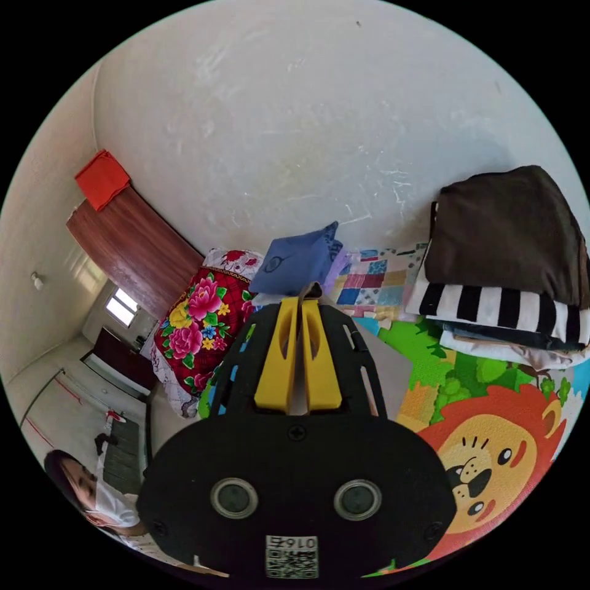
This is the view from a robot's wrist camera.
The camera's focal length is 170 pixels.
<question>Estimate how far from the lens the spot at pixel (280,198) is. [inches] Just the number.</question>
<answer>23.7</answer>
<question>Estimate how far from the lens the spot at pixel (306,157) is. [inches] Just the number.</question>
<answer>16.7</answer>
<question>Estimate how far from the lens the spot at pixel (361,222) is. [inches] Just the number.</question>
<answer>21.2</answer>
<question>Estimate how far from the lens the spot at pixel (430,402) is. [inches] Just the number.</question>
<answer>9.1</answer>
